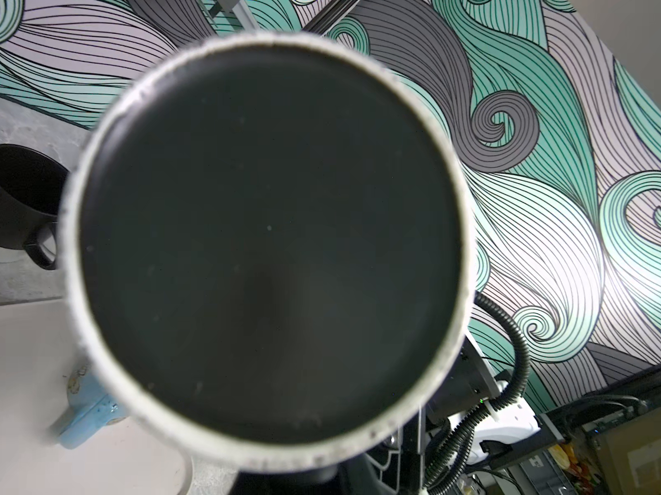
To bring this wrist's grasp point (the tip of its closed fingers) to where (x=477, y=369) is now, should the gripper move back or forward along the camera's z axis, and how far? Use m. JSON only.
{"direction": "forward", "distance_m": 0.133}

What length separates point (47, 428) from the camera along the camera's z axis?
24.7cm

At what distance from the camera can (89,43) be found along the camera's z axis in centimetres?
45.6

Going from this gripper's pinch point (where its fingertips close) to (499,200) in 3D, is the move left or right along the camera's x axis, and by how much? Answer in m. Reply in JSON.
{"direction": "right", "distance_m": 0.398}

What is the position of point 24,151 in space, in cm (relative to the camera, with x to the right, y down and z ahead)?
(-33.4, -9.9, 27.4)

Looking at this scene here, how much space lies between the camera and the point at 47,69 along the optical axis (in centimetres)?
44.0

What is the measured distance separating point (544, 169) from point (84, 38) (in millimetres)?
947

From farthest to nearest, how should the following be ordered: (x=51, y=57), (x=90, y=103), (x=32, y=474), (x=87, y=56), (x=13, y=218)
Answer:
(x=90, y=103) → (x=87, y=56) → (x=51, y=57) → (x=13, y=218) → (x=32, y=474)

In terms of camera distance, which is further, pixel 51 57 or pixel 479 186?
pixel 479 186

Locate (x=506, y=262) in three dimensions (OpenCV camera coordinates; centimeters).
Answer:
(41.1, 3.5, 70.0)

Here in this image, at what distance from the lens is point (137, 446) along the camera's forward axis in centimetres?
30.8

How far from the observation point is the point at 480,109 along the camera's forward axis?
2.244 feet

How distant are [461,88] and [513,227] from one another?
1.072 ft

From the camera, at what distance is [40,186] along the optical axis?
11.86 inches

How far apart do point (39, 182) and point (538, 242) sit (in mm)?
908

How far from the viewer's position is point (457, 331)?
0.06m

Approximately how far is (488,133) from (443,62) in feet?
0.62

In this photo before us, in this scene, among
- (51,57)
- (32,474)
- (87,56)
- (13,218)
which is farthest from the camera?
(87,56)

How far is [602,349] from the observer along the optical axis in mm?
689

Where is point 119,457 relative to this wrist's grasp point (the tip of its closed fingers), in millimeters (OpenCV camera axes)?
(-229, 170, 193)

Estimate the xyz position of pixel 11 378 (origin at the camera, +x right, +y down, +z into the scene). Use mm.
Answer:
(-317, 122, 243)

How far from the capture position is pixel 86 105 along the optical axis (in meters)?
0.53

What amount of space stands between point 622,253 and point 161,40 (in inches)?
41.71

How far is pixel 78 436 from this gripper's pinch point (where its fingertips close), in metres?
0.31

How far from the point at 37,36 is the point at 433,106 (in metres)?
0.77

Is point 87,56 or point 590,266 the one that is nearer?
point 87,56

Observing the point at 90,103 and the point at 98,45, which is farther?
the point at 90,103
